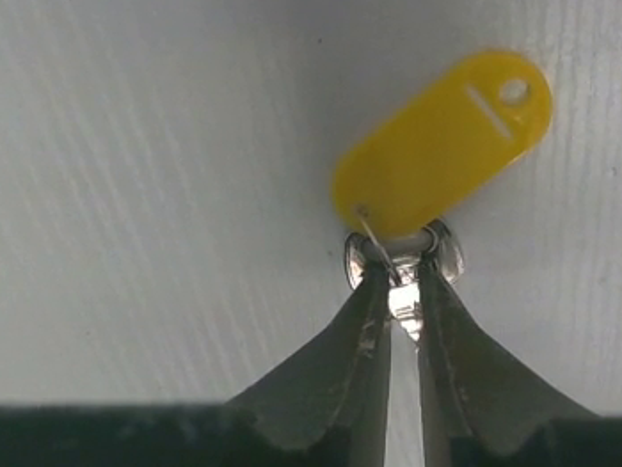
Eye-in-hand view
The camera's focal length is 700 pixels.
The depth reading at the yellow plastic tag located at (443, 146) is thirteen centimetres.
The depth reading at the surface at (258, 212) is fifteen centimetres.
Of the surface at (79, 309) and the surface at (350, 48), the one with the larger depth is the surface at (79, 309).
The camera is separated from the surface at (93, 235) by sixteen centimetres.
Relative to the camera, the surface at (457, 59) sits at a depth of twelve centimetres.
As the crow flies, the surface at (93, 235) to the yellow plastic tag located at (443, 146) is eight centimetres.
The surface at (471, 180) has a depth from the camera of fourteen centimetres.
